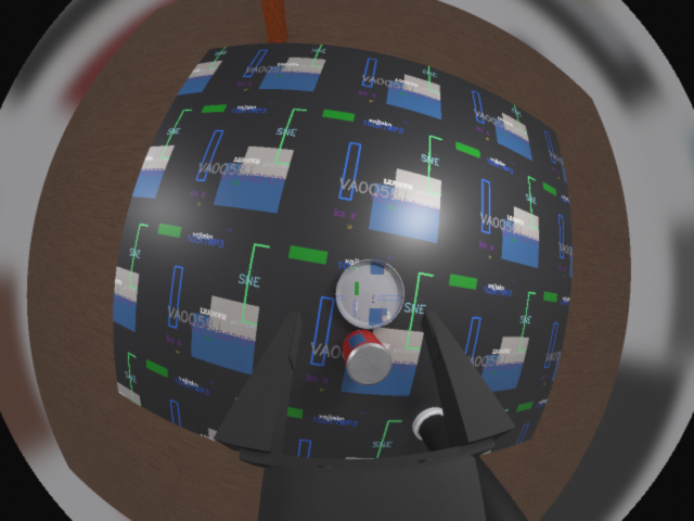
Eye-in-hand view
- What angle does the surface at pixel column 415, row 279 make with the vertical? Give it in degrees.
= 90
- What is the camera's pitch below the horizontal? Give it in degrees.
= 83
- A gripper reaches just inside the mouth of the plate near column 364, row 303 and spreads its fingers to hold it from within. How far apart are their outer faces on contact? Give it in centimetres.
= 13.2
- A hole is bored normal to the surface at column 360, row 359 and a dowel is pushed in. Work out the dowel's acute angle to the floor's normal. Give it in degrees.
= 0
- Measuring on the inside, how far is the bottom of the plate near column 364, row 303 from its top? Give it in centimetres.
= 1.4
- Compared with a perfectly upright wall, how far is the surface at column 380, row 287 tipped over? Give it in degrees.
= 90
